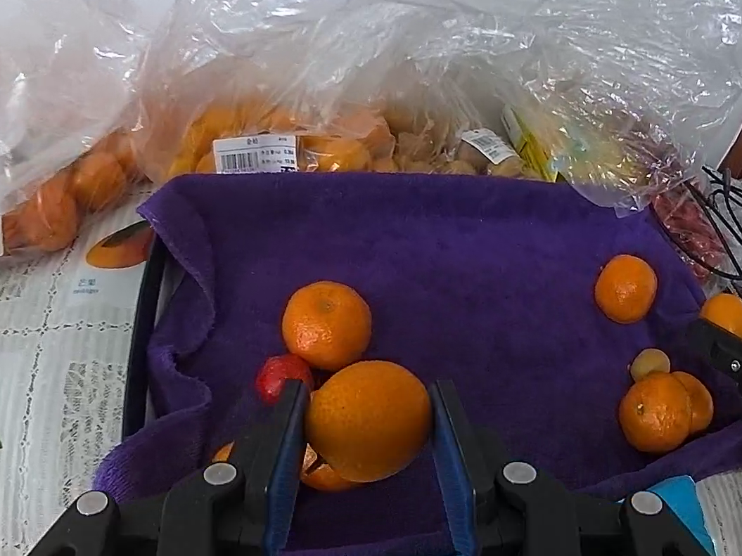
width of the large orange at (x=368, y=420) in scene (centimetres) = 3.2
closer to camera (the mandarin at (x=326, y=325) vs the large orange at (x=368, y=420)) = large orange
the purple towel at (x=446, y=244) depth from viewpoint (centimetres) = 27.2
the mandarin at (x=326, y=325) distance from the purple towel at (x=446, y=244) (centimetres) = 11.6
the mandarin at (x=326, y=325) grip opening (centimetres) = 4.1
